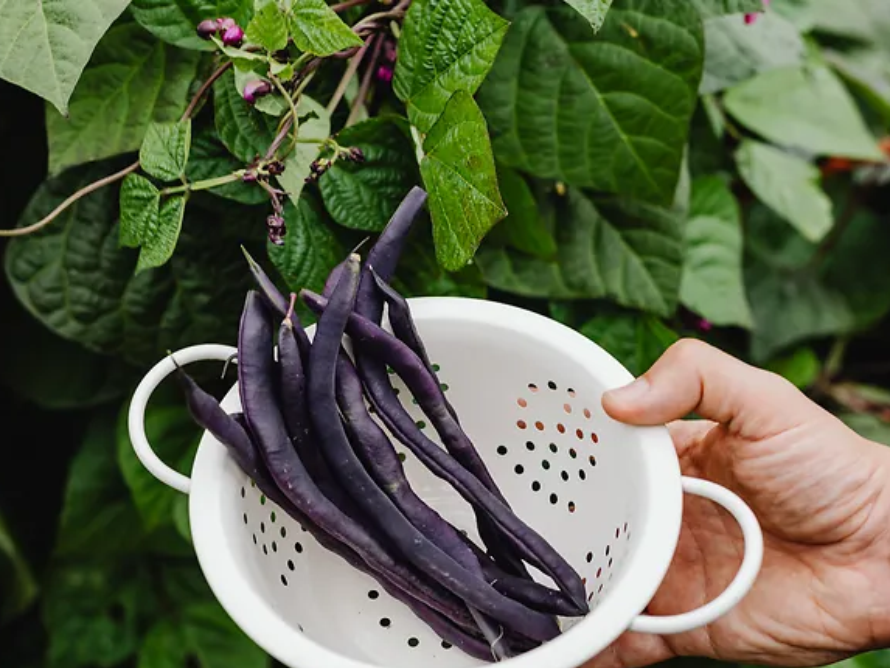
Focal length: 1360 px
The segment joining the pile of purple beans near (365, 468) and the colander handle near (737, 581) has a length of 12.6 centimeters.
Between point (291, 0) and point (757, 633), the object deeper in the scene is point (757, 633).
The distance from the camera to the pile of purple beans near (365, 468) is 46.2 centimeters.
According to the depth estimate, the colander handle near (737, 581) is 42.7 centimeters from the camera.
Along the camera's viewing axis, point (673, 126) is 51.0 centimeters out.
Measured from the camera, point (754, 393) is 51.2 centimeters away.
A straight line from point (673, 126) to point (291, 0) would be 15.9 centimeters long.
